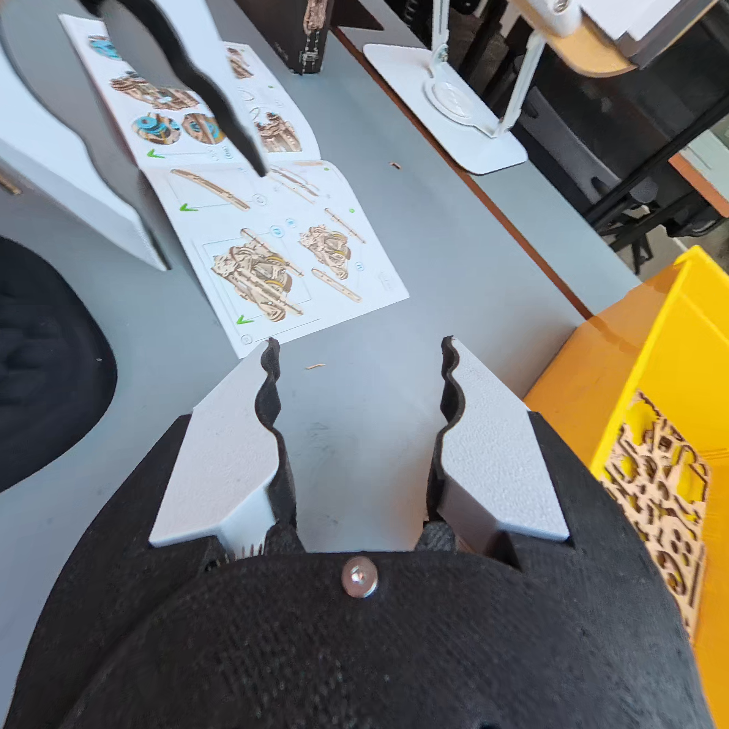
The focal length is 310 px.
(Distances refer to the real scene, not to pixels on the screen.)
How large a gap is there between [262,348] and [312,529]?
101mm

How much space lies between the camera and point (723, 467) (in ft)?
0.942

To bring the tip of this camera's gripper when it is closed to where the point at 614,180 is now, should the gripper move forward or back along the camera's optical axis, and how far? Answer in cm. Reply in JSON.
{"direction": "forward", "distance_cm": 79.1}

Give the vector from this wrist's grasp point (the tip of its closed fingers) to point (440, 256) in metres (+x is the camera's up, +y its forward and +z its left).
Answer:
(0.087, 0.131, -0.072)

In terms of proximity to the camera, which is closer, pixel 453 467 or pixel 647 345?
pixel 453 467

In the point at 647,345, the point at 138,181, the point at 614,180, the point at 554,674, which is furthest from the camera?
the point at 614,180

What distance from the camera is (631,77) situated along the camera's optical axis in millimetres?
809

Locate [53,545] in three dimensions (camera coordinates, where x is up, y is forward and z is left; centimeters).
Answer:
(-7.3, 12.3, 12.5)

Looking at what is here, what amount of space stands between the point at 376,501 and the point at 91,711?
14.9cm

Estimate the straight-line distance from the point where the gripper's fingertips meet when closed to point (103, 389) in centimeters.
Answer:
12.2

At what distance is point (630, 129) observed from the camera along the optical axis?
0.864 m

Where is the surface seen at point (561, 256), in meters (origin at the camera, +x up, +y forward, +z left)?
(0.129, 0.367, -0.237)

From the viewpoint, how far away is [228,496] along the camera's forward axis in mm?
67

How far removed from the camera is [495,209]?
0.354m

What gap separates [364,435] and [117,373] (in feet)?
0.443

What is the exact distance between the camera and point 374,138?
31.9 cm

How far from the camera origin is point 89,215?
11.3 cm

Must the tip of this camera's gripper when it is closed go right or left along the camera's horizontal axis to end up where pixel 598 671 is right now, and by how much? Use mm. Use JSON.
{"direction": "right", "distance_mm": 33}

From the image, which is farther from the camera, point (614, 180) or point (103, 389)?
point (614, 180)

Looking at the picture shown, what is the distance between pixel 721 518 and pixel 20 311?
0.489 meters

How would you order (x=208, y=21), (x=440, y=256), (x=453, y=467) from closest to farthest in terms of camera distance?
(x=453, y=467) < (x=208, y=21) < (x=440, y=256)

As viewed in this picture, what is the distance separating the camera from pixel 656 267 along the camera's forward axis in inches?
95.31

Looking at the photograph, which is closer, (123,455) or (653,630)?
(653,630)

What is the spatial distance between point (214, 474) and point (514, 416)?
0.080 m

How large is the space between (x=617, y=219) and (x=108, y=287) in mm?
2270

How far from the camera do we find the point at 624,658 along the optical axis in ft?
0.146

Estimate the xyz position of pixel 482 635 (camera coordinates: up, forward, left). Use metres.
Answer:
(-0.039, 0.044, -0.017)
